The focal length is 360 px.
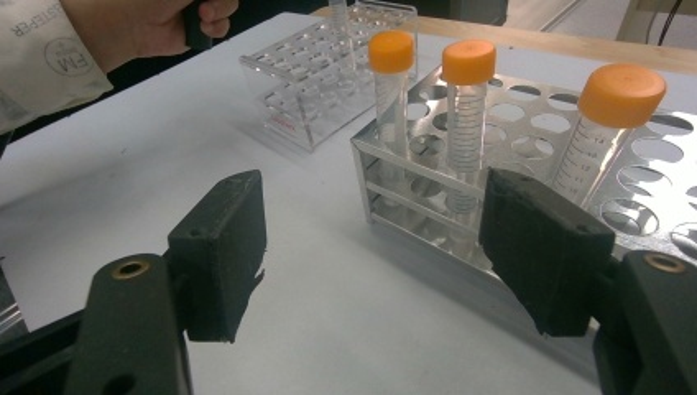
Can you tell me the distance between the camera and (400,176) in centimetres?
20.7

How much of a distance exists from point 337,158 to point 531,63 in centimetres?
23.8

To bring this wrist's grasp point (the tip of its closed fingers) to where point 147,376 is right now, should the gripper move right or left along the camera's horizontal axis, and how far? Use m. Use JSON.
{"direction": "left", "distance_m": 0.035}

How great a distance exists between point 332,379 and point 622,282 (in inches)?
6.04

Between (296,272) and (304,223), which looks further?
(304,223)

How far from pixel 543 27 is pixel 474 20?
0.581 m

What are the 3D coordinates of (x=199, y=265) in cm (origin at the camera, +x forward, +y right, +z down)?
(7.1, -3.0, 1.4)

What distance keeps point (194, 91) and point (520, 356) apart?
0.443m

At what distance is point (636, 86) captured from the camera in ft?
0.353

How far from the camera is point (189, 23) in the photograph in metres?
0.310

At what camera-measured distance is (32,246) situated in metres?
0.291

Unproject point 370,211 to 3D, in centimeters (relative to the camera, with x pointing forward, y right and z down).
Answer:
(24.3, 1.5, 1.0)

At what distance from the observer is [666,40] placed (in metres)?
1.183

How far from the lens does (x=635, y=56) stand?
1.285 feet

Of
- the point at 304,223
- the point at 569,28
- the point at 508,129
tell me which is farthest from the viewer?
the point at 569,28

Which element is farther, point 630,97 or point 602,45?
point 602,45

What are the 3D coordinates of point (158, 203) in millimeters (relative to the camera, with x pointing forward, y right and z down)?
(306, -163, 5)

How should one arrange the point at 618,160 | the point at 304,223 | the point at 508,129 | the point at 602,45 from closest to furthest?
the point at 618,160, the point at 508,129, the point at 304,223, the point at 602,45

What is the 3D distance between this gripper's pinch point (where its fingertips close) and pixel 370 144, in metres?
0.095

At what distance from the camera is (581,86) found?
33.2 centimetres

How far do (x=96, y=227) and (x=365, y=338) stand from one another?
0.246 m

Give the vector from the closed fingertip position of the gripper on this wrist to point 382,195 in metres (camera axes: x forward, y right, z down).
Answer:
(0.124, 0.014, -0.008)

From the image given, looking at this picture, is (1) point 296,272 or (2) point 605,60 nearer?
(1) point 296,272

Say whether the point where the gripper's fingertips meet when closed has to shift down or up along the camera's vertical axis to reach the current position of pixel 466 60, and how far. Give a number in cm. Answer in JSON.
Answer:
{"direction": "up", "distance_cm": 5.9}

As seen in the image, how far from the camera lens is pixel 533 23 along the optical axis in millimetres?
2004

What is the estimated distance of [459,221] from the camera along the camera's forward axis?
19.2cm

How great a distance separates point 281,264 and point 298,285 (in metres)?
0.022
